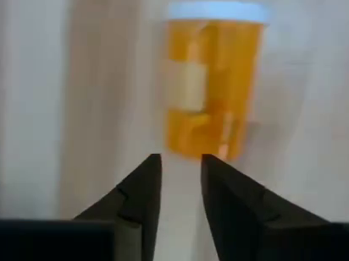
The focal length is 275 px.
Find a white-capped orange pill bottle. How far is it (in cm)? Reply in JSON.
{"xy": [210, 91], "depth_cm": 13.2}
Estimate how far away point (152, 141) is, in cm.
16.1
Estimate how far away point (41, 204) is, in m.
0.177
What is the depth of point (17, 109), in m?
0.166
